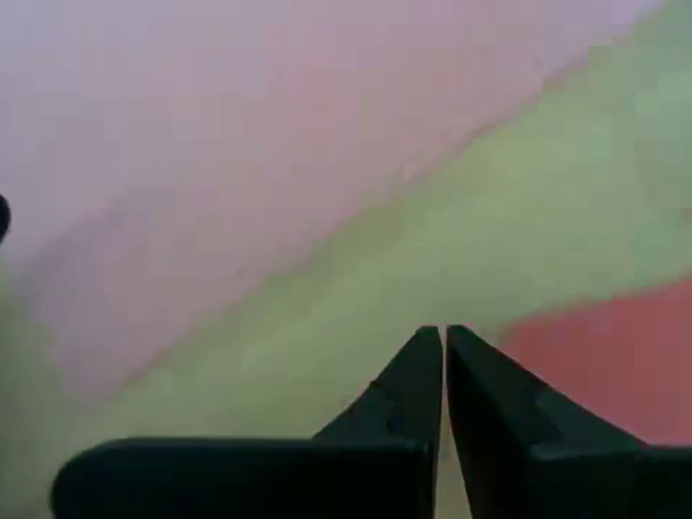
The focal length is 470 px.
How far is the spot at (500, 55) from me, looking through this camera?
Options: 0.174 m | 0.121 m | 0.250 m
0.121 m
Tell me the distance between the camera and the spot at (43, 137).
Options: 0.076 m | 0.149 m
0.149 m
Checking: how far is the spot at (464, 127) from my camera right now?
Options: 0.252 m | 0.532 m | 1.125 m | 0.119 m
0.119 m
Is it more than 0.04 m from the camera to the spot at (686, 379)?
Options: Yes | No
Yes
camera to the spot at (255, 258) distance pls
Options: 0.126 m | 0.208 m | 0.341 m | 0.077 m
0.126 m
